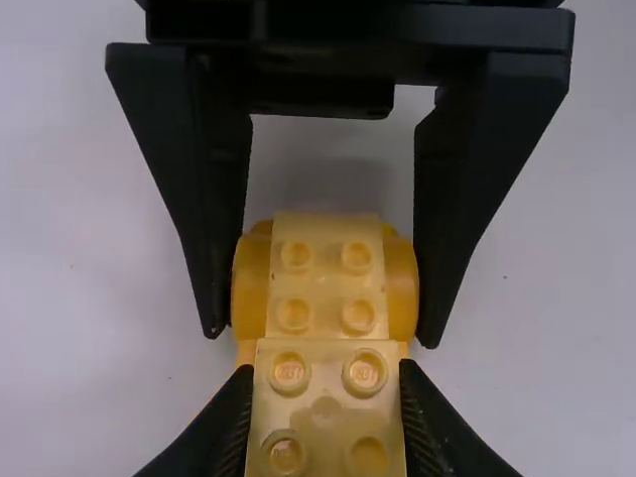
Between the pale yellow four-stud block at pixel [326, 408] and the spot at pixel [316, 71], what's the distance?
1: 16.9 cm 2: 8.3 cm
2
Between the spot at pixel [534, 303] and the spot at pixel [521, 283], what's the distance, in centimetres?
0.8 cm
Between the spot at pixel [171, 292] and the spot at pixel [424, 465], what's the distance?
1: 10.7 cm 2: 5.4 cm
1
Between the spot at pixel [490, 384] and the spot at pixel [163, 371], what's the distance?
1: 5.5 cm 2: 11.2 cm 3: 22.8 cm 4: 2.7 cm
2
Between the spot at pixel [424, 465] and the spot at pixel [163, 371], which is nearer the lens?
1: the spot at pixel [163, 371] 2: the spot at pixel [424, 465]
2
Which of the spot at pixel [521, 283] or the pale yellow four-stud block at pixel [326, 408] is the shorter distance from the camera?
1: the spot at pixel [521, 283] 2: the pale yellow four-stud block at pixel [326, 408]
2
